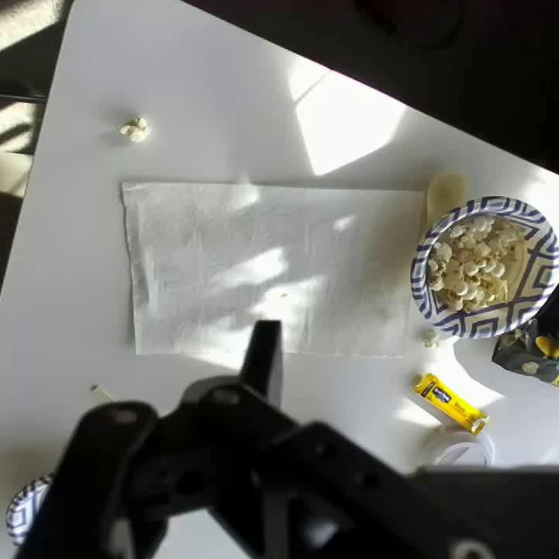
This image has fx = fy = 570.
[request] What's the minimum gripper opening that fits around the patterned popcorn bowl at (539, 267)?
[reply] 15.1 cm
[request] Depth-wise, which is further back, the white napkin at (276, 267) or the lid at (462, 450)?
[reply] the lid
